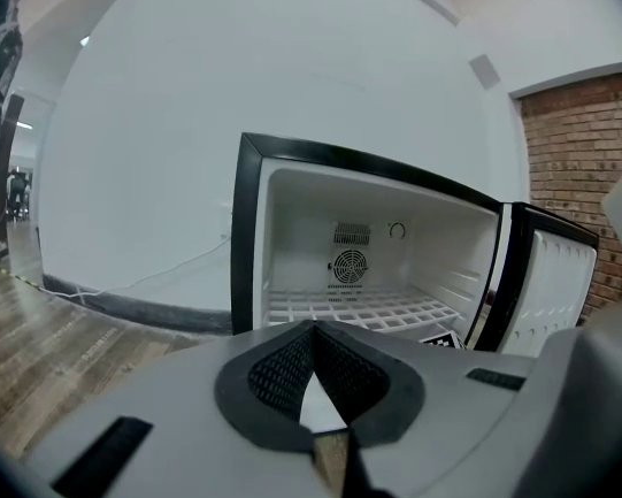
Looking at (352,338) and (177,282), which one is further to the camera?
(177,282)

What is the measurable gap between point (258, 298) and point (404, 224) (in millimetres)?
383

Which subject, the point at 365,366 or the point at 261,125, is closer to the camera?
the point at 365,366

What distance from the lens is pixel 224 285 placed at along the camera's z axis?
0.476 metres

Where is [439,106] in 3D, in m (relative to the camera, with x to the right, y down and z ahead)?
(0.572, -0.618, 0.513)

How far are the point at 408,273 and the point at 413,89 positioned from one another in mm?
725

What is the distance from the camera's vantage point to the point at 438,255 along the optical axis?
33.4 cm

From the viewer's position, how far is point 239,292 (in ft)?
0.505

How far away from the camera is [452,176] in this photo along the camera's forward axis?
1.896ft

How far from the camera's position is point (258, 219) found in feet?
0.470

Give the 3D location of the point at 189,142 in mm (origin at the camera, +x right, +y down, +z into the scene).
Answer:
(-346, -296, 378)

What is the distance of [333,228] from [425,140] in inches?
22.14

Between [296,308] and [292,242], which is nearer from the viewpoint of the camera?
[296,308]

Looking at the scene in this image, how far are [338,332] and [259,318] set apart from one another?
0.097 meters

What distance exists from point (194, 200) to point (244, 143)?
0.396 m

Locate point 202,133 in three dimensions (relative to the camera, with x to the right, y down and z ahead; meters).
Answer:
(-0.306, -0.319, 0.382)

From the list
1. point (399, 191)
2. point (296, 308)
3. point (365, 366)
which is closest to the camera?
point (365, 366)

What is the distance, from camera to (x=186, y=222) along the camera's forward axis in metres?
0.424

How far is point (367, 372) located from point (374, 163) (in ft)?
0.531

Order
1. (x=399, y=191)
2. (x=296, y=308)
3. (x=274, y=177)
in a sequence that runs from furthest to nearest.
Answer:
(x=296, y=308) > (x=399, y=191) > (x=274, y=177)

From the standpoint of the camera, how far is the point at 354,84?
1.417ft

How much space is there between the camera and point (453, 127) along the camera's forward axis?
1.786 ft

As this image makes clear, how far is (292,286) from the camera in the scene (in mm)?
380
